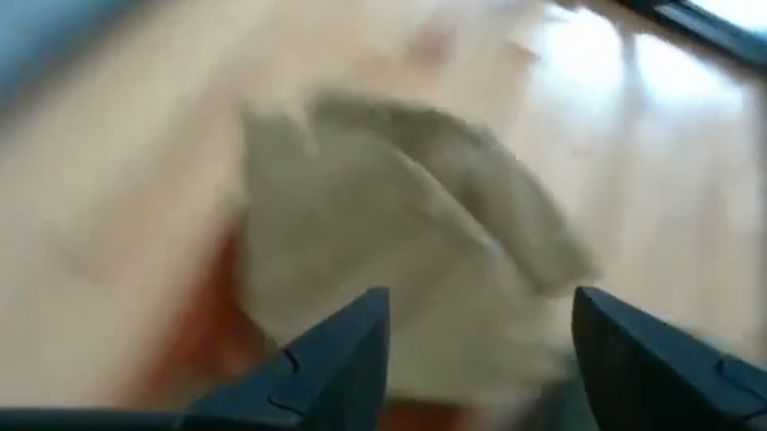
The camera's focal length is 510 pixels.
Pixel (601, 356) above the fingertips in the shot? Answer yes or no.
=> no
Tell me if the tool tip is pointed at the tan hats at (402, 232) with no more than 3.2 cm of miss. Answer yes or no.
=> no
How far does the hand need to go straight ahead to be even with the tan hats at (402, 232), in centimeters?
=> roughly 16.1 cm
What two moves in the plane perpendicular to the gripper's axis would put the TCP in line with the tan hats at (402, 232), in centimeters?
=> left by 2.0 cm, down by 4.5 cm
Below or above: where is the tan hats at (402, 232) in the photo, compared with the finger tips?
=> above
